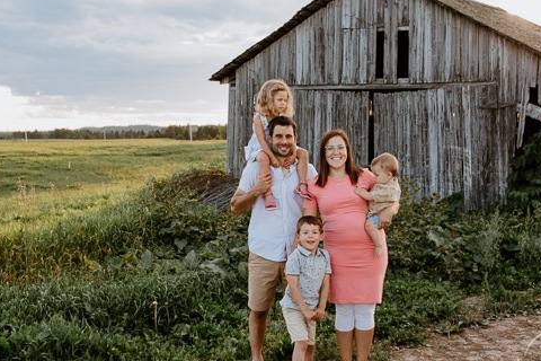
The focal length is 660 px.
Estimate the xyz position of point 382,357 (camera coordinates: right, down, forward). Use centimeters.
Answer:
(97, 153, 581)

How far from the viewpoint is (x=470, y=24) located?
1291 centimetres

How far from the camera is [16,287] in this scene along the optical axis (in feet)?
25.0

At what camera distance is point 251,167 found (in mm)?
5165

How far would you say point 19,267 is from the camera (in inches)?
352

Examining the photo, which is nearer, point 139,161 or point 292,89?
point 292,89

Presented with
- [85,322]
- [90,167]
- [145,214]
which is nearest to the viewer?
[85,322]

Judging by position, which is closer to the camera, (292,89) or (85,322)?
(85,322)

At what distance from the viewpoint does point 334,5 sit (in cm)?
1414

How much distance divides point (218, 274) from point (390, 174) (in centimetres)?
328

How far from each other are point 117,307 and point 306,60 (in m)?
8.90

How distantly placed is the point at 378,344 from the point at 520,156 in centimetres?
745

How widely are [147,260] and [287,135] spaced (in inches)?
164

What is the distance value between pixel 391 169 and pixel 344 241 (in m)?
0.66

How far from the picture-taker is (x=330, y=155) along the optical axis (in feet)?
16.5

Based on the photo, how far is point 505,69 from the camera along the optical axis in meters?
12.6

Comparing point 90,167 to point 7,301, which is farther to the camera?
point 90,167

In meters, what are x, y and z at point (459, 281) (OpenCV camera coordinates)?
(2.31, 1.23, 8.20)

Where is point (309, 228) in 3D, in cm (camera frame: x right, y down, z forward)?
(29, 35, 488)

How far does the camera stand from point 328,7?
14.2 meters

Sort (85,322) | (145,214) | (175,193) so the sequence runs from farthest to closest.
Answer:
(175,193)
(145,214)
(85,322)

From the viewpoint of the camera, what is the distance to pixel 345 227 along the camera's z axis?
501cm

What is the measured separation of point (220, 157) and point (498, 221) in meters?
21.8
